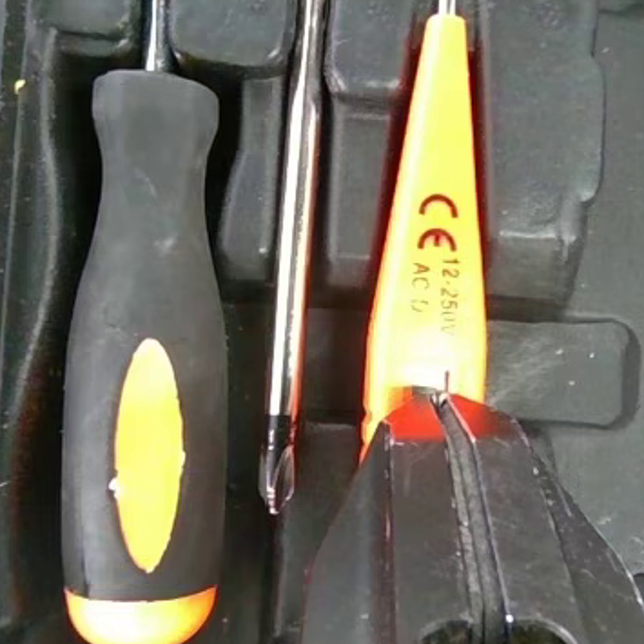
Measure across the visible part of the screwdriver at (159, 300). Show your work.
Physical size ≈ 1.9 cm
Edges: (77, 300), (218, 300)
Size in the image = 218 − 77 = 141 px
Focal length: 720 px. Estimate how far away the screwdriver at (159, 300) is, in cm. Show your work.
Depth = focal length × physical size ÷ size in the image = 720 × 1.9 ÷ 141 = 9.7 cm
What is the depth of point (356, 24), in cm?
10.6
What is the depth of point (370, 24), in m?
0.106
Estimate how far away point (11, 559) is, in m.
0.098
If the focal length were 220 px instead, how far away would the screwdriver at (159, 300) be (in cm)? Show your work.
Depth = focal length × physical size ÷ size in the image = 220 × 1.9 ÷ 141 = 3.0 cm
